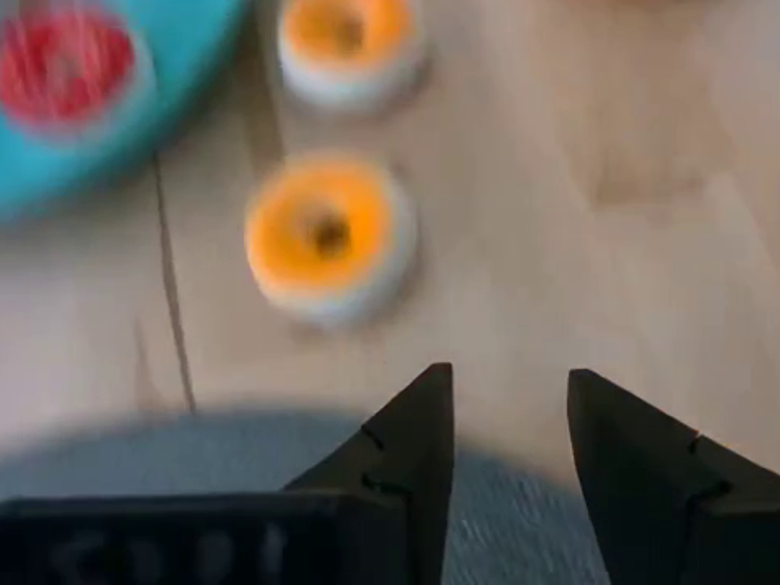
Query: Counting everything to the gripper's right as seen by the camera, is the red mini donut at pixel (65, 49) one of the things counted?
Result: No.
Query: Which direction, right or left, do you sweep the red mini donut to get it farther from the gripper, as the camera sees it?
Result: Left.
